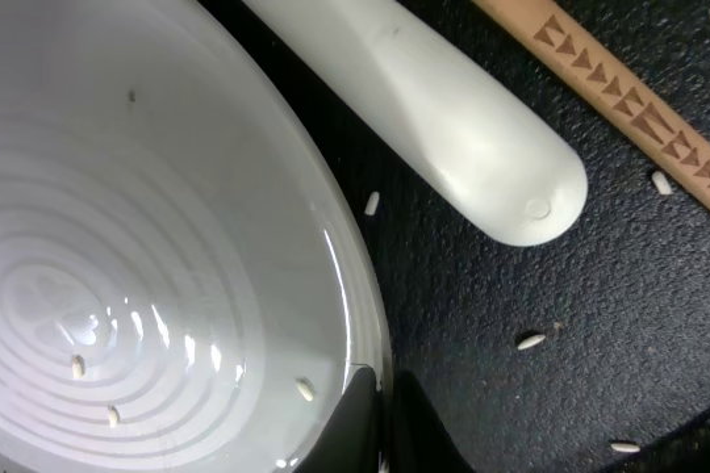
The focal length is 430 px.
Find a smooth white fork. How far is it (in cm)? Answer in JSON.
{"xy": [454, 132], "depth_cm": 7.9}
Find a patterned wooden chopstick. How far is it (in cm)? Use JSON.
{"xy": [663, 132], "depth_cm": 7.8}
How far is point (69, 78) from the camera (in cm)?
9.1
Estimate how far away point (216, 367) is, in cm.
11.3
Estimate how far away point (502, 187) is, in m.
0.081
